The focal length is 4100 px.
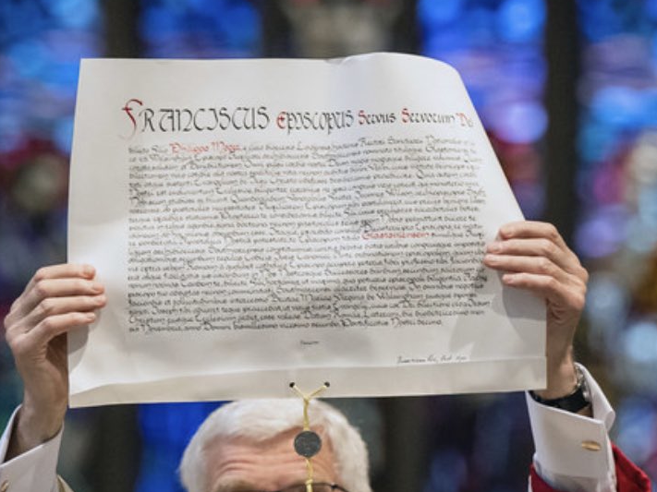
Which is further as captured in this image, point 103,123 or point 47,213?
point 47,213

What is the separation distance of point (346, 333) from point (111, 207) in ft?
1.37

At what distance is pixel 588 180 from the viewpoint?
12.3m

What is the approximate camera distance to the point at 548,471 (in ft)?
21.7

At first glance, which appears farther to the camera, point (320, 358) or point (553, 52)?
point (553, 52)

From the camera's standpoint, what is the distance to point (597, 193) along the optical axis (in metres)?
12.3

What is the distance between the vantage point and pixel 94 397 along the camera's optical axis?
606 cm

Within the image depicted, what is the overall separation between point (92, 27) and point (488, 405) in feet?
5.51

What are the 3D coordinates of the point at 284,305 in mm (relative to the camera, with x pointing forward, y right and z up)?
(6175, -67, -89)

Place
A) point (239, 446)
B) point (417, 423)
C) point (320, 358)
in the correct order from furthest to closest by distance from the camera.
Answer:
point (417, 423)
point (239, 446)
point (320, 358)

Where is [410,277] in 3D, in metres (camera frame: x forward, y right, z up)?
(6.21, 0.12, -0.05)

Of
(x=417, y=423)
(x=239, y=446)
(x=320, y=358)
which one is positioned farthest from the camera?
(x=417, y=423)

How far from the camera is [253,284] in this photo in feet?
20.3

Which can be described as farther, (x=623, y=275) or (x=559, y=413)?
(x=623, y=275)

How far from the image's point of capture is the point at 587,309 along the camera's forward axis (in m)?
12.0

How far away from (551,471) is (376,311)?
1.87 ft

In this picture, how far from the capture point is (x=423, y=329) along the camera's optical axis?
617cm

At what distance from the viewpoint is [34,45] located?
40.8ft

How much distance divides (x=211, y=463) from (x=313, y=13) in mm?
5198

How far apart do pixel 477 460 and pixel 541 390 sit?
5.64 metres

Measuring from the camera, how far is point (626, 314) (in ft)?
39.8

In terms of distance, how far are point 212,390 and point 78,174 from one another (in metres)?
0.41

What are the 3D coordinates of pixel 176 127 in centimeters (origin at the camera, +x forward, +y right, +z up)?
(633, -24, 18)
